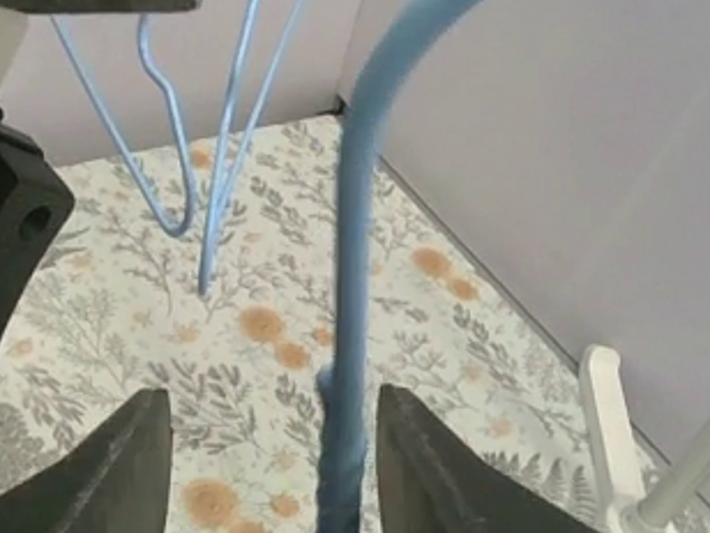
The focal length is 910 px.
What's the distance from my viewpoint to the spot at (x=586, y=317)?
Answer: roughly 0.862 metres
What is the distance between the camera and the spot at (x=190, y=100)?
Answer: roughly 0.939 metres
Can you tell if the spot at (x=303, y=504) is closer to the camera than the spot at (x=47, y=35)?
Answer: yes
How far from the camera would you say the spot at (x=531, y=446) is?
Answer: roughly 0.761 metres
